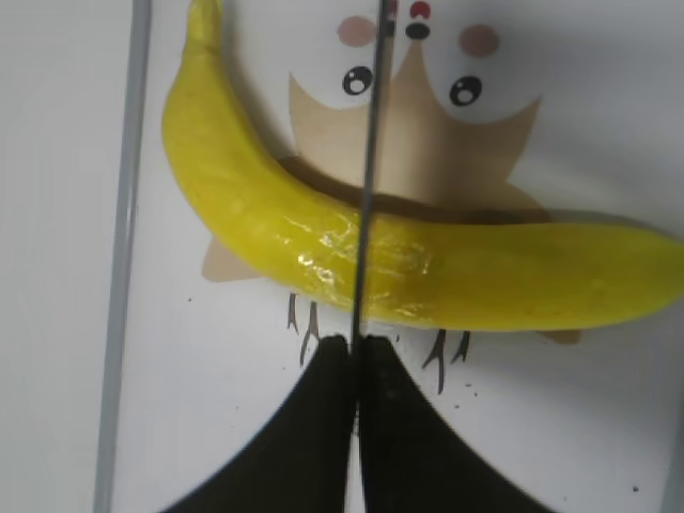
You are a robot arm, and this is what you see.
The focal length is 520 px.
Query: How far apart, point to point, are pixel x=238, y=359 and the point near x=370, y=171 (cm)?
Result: Roughly 8.9 centimeters
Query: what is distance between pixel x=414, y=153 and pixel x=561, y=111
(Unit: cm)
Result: Roughly 4.9 centimeters
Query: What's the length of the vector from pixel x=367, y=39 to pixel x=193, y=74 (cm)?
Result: Roughly 6.0 centimeters
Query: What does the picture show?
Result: A shiny yellow banana lies on a white surface printed with a cartoon animal face, with a dark gripper-like shape and a thin vertical strip in front of it.
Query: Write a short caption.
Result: A yellow banana on a white surface with a cartoon animal print.
